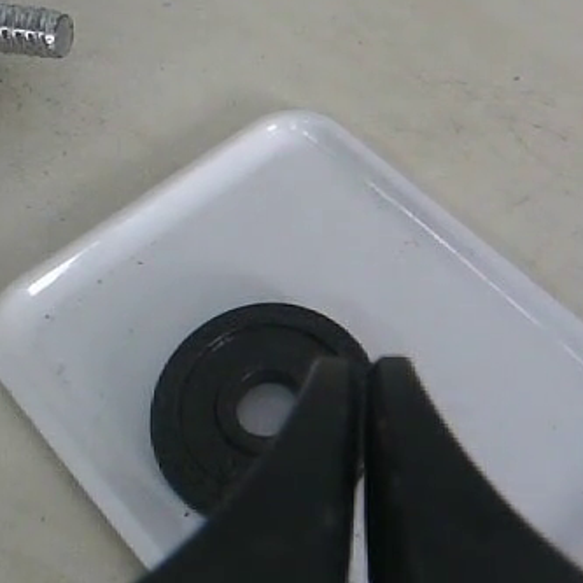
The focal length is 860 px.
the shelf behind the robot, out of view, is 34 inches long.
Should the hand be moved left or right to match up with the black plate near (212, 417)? Left.
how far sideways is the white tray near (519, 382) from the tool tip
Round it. 7 centimeters right.
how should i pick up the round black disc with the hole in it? grip it firmly by its rim or through the center hole, since it could be heavy.
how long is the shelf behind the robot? the shelf is 34 inches long.
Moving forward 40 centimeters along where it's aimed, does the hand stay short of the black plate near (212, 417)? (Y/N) N.
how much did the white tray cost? i can't tell the price of the tray from a photo.
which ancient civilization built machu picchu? the inca
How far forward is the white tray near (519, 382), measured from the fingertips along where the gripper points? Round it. Roughly 22 centimeters.
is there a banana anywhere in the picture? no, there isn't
